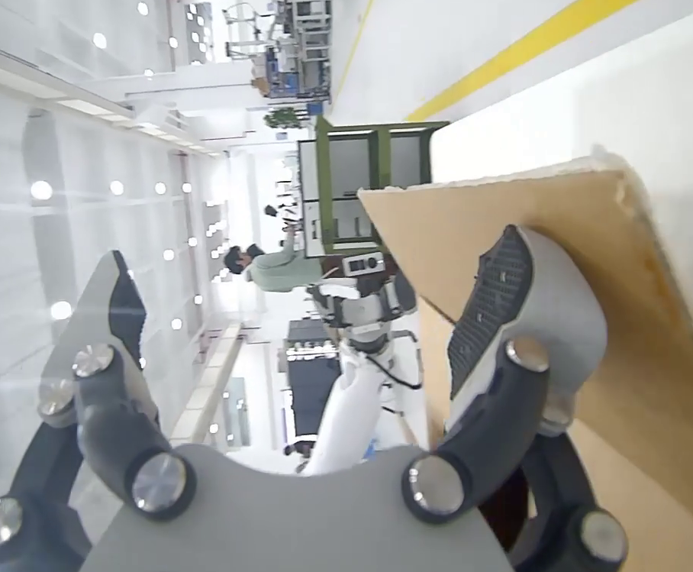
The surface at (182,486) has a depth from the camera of 6 cm.
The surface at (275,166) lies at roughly 653 cm from the camera.
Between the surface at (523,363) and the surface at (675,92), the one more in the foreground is the surface at (523,363).
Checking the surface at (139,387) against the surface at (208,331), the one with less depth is the surface at (139,387).
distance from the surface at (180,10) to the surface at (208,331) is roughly 596 cm
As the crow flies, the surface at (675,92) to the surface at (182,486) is 36 cm.
